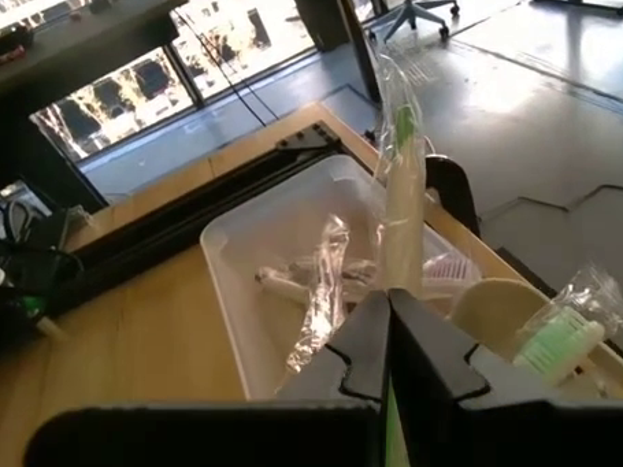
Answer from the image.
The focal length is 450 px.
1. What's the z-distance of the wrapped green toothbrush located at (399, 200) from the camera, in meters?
0.107 meters.
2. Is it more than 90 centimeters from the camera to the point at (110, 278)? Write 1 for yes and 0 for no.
0
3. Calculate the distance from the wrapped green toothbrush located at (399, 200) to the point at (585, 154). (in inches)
69.9 inches.
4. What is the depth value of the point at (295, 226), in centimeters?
34.4 centimeters.
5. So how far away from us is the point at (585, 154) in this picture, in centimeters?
155.0 centimeters.
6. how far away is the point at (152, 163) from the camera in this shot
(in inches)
115.7 inches.
